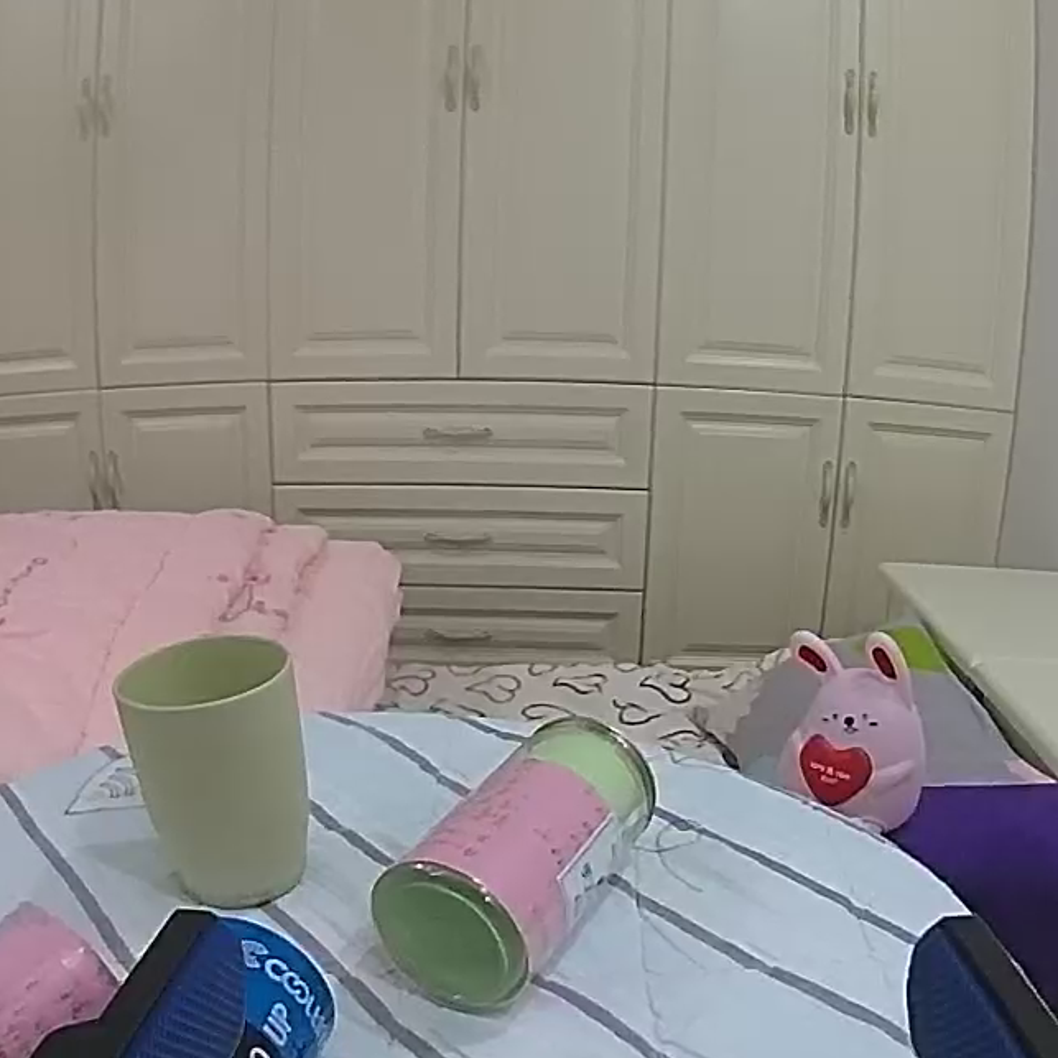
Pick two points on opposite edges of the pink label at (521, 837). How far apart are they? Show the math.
Physical size ≈ 6.0 cm
Opposite edges: (471, 792), (587, 897)
Size in the image = √((587 − 471)² + (897 − 792)²) = 156 px
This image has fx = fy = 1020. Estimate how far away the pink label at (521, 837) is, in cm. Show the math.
Distance from the camera = focal length × physical size / size in the image = 1020 × 6.0 / 156 = 39.2 cm
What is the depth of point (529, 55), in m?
1.725
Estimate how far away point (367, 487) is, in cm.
204.7
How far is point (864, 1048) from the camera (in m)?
0.343
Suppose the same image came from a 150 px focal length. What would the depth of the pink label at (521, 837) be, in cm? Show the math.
Distance from the camera = focal length × physical size / size in the image = 150 × 6.0 / 156 = 5.8 cm
